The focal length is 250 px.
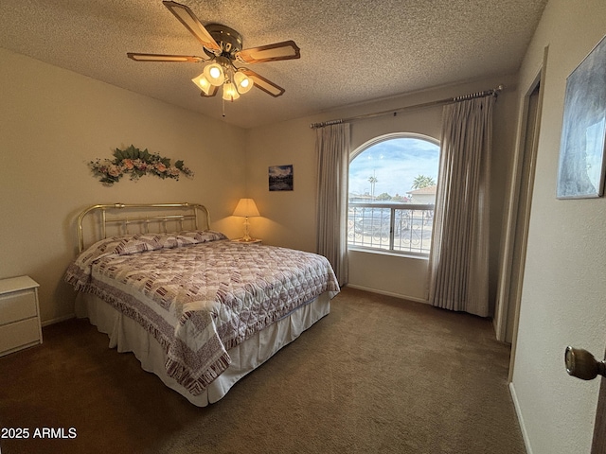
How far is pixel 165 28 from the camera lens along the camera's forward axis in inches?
76.7

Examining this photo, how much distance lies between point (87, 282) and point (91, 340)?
0.54m

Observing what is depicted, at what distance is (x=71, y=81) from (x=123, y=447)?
3.34 metres

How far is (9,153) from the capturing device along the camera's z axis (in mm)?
2305

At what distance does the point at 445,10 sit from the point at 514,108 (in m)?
1.48

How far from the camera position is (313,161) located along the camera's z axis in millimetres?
3916

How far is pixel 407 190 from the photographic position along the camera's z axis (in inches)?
132

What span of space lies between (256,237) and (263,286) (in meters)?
2.89

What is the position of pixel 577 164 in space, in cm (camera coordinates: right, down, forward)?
(107, -24, 97)

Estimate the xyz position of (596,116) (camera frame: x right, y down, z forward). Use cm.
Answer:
(96, -36, 82)

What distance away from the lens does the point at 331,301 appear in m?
3.29

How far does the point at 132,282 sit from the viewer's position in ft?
6.34

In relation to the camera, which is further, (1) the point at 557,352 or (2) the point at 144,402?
(2) the point at 144,402

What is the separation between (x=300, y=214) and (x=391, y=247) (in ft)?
5.01

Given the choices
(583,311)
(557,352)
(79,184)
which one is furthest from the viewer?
(79,184)

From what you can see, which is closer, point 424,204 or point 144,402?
point 144,402

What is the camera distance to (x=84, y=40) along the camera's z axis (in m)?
2.10

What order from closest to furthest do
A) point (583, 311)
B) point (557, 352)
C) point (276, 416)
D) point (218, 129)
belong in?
point (583, 311) → point (557, 352) → point (276, 416) → point (218, 129)

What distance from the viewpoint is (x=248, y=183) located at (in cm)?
472

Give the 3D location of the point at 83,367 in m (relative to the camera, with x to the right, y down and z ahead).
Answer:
(-1.71, 1.10, 1.95)

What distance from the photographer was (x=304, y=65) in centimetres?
249

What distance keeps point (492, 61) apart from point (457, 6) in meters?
0.99
